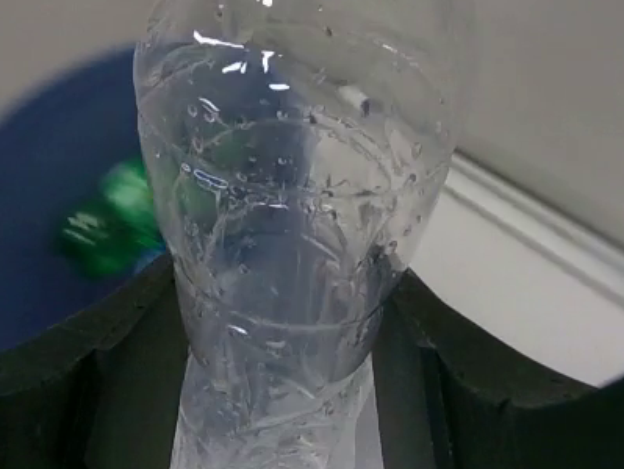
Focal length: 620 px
camera to the surface at (585, 377) distance pls
A) 14.6 cm
B) 27.2 cm
C) 50.8 cm
C
Can you tell if the surface at (509, 111) is closer to the camera than the surface at (233, 461)?
A) Yes
B) No
B
What's the distance from my viewpoint to the surface at (246, 400)?
A) 23.2 cm
B) 13.7 cm
B
Depth of the surface at (463, 222) minus depth of the surface at (585, 330)?
A) 8.1 cm
B) 2.6 cm
C) 3.8 cm
D) 5.6 cm
A
Find the depth of the surface at (107, 202).
A) 82.2 cm
B) 45.8 cm
B
Estimate the distance that separates the surface at (585, 330) and the surface at (246, 400).
A) 46.4 cm
B) 212.3 cm
C) 21.7 cm
D) 99.2 cm
A
How far is it from the surface at (233, 461) over to the surface at (509, 111)?
A) 45.9 cm
B) 25.1 cm
A
